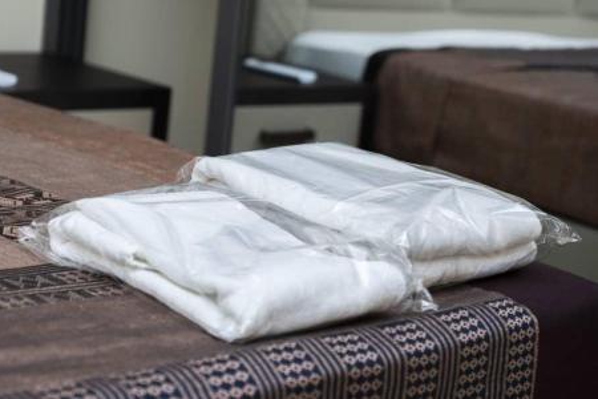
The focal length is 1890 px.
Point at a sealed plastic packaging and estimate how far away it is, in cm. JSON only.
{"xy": [227, 260], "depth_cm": 172.7}
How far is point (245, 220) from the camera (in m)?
1.84
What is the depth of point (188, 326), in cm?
171.8
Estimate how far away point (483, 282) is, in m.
1.94
